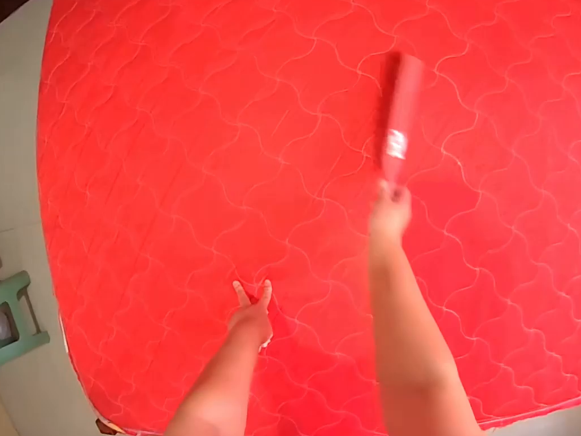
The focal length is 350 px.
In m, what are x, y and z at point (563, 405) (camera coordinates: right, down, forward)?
(0.727, 0.492, 0.612)

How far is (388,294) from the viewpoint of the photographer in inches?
16.69

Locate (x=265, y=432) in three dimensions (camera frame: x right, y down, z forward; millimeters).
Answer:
(-78, 516, 732)

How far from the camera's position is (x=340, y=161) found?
636 millimetres

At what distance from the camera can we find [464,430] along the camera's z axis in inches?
9.41

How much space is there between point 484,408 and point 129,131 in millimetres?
1046

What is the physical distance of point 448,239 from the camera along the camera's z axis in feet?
2.060

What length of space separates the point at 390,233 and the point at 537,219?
1.263 feet

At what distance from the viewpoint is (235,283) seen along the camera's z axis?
69.9 cm

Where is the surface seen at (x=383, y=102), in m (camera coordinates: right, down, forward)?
(0.166, -0.220, 0.608)

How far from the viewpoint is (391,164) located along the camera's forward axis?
22.41 inches

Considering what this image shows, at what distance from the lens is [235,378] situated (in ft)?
1.338

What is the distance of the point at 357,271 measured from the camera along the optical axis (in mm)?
659

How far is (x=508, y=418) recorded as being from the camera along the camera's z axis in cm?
64.4

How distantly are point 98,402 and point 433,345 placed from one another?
94.3cm
